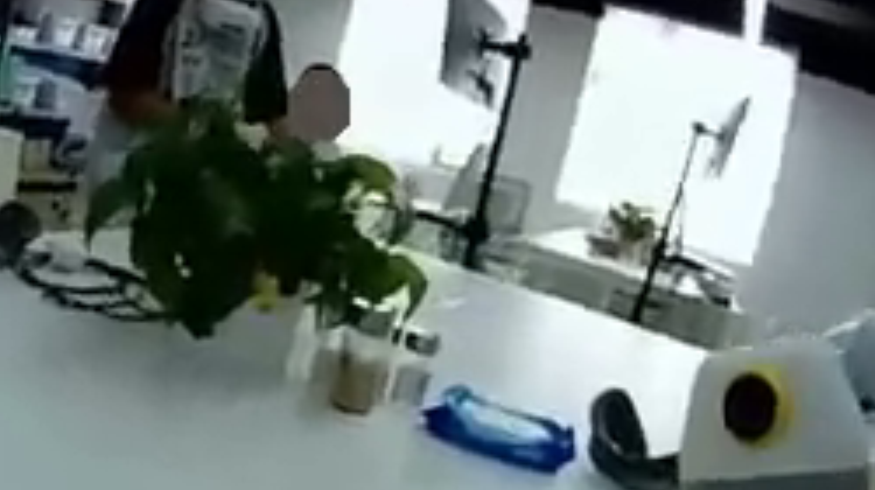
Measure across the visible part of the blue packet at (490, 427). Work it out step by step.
True span ≈ 16.9 cm
Edge pixels: (434, 405), (571, 458)
Span in pixels = sqrt((571 - 434)^2 + (458 - 405)^2) = 147 px
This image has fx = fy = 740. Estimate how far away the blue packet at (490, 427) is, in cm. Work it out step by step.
Depth = focal length * true span / span in pixels = 740 * 16.9 / 147 = 85.1 cm
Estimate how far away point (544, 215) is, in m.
5.740
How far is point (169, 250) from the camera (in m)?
0.801
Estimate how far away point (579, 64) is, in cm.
559.6
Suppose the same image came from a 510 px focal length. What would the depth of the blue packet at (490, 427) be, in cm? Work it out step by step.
Depth = focal length * true span / span in pixels = 510 * 16.9 / 147 = 58.6 cm
